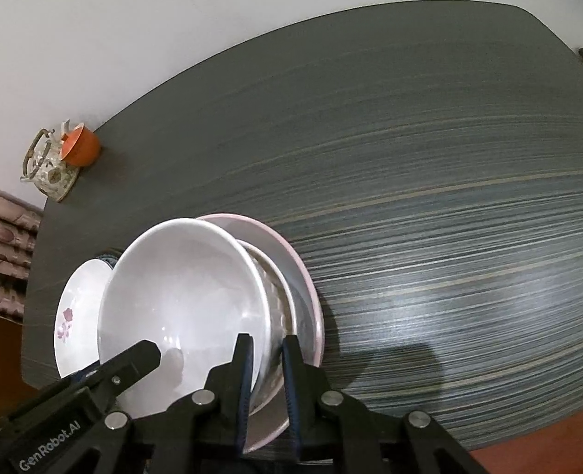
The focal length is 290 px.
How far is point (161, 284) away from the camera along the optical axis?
0.554ft

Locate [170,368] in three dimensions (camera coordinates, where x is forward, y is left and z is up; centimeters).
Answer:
(15.9, 7.8, -8.5)

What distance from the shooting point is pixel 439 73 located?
0.835 ft

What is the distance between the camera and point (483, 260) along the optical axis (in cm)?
17.6

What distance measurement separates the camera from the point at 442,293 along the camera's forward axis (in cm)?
17.9

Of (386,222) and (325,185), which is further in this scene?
(325,185)

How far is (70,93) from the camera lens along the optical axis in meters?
0.419

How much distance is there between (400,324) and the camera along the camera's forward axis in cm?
18.1

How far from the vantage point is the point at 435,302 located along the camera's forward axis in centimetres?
17.9

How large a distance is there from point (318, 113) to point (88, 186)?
43.2 cm

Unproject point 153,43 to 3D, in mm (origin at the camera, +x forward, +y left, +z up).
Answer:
(384, 234, 360)

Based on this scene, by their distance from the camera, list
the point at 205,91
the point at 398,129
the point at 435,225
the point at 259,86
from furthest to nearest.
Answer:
the point at 205,91
the point at 259,86
the point at 398,129
the point at 435,225

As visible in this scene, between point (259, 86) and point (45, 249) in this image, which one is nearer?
point (259, 86)

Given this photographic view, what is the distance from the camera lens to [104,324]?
0.144 m

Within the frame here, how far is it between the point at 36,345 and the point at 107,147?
41.0 cm

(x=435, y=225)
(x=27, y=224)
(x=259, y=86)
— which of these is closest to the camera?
(x=435, y=225)

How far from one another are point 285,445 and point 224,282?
133 mm

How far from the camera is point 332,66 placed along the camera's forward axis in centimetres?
31.3

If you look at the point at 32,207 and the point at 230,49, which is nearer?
the point at 230,49

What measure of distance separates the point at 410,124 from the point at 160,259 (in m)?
0.243

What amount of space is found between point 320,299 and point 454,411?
0.433ft

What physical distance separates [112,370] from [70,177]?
21.54 inches

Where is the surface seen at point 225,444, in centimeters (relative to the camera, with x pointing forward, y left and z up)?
(5.7, 1.6, -5.3)
